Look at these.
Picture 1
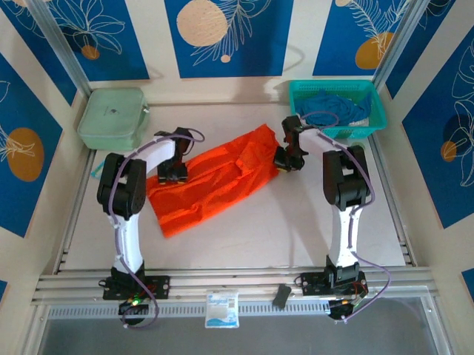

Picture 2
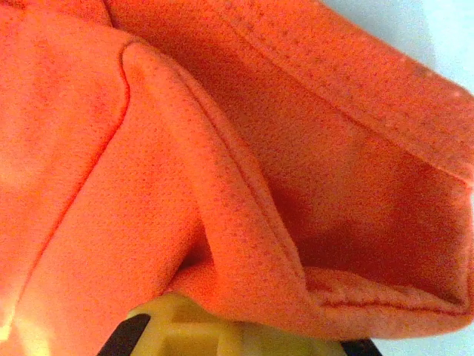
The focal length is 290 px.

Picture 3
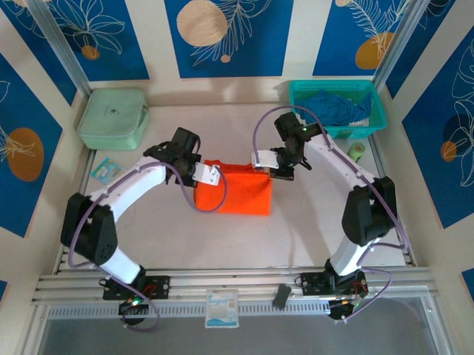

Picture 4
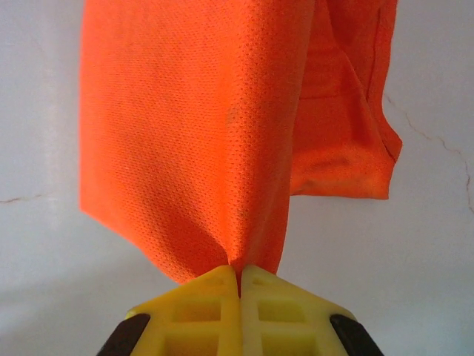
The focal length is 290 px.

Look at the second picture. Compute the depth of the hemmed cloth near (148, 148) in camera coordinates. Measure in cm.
8.7 cm
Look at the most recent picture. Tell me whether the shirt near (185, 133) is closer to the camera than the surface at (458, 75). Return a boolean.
True
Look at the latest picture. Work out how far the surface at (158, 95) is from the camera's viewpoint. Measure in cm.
13.7 cm
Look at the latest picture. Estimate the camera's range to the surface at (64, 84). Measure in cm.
19.7 cm
